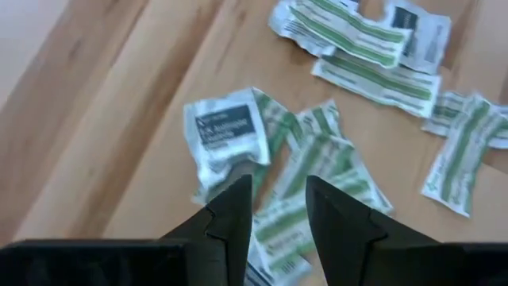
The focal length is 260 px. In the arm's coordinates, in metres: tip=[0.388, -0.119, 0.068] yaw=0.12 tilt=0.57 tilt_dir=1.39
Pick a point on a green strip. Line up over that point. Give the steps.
Green strip: at (480, 111)
Spot straight below the gripper: (255, 192)
Gap right in the picture ≈ 0.170 m
Gap up in the picture ≈ 0.059 m
Picture right, in the arm's axes = (cos(yaw), sin(yaw)) = (cos(0.12), sin(0.12)) = (0.993, 0.120)
Picture up, in the arm's axes = (-sin(yaw), cos(yaw)) = (-0.120, 0.993)
Move = gap right × picture right + gap up × picture up = 0.170 × (0.993, 0.120) + 0.059 × (-0.120, 0.993) = (0.162, 0.079) m
Target = tip + move = (0.388, -0.119) + (0.162, 0.079) = (0.550, -0.040) m
Distance to move = √(0.162² + 0.079²) = 0.180 m
Lined up before moving (within 0.02 m)? 0.180 ≥ 0.02, so no
